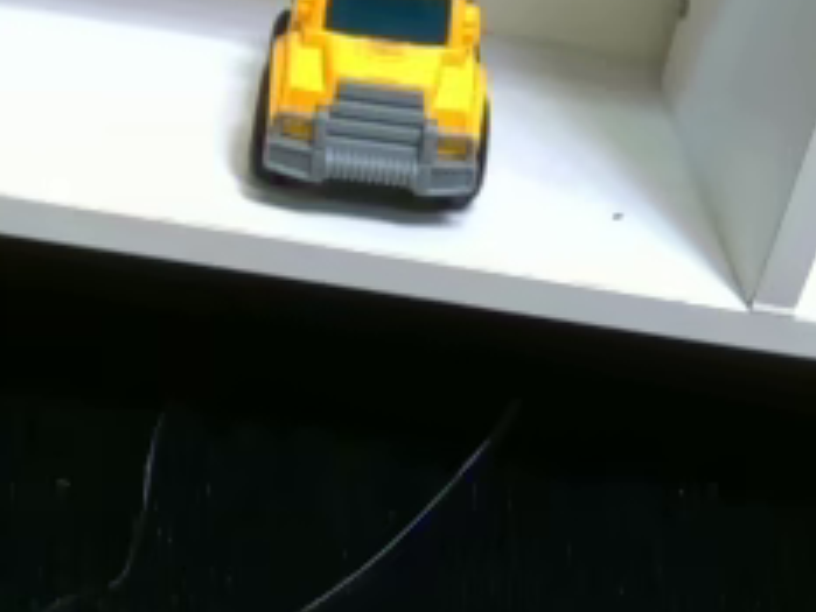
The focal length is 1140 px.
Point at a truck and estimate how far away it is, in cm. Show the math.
Position in the image: (379, 43)
Edges: (275, 23), (483, 53)
Span in the image = √((483 - 275)² + (53 - 23)²) = 210 px
Real span ≈ 5.9 cm
Depth = focal length · real span / span in the image = 1140 · 5.9 / 210 = 32.0 cm
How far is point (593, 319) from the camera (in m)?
0.31
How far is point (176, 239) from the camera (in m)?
0.30
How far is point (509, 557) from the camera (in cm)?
34.2
